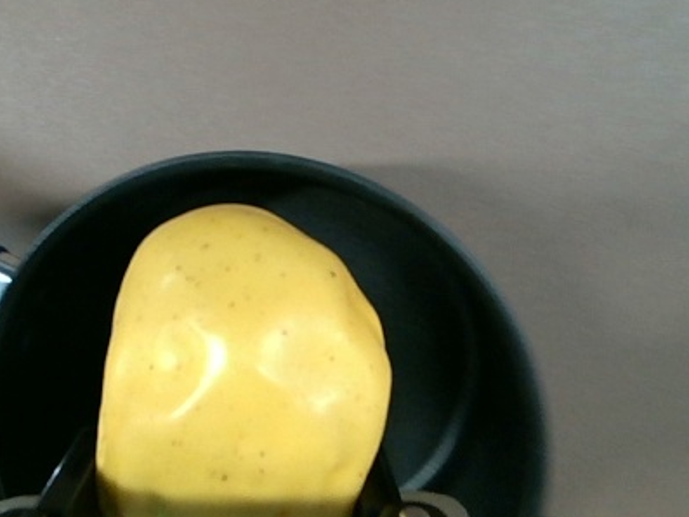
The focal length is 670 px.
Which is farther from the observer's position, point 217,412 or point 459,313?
point 459,313

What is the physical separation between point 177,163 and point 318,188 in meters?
0.071

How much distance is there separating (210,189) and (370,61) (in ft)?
0.302

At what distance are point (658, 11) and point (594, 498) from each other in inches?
7.47

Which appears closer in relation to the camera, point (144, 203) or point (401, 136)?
point (144, 203)

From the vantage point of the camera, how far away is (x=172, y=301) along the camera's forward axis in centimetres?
12.6

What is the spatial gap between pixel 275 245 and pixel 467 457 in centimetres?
16.9

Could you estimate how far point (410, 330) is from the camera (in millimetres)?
271

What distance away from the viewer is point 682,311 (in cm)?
27.0

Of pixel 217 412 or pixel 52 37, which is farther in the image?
pixel 52 37

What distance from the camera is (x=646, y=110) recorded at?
0.259m

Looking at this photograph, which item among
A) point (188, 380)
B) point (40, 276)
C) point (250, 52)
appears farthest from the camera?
point (250, 52)

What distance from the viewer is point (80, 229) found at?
0.190 m

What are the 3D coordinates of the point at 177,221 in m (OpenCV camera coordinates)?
(-0.035, -0.008, 0.139)

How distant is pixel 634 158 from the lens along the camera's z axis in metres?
0.262

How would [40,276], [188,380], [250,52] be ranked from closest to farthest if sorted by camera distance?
[188,380], [40,276], [250,52]

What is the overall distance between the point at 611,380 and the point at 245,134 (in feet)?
0.568

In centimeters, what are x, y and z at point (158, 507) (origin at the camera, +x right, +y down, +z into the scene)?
(-3.6, 4.8, 12.9)

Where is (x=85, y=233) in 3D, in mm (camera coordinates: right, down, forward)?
(-77, -7, 194)

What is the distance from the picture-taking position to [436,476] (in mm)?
278

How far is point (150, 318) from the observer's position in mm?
127

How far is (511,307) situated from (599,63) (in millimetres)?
98

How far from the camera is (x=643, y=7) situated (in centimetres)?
25.3
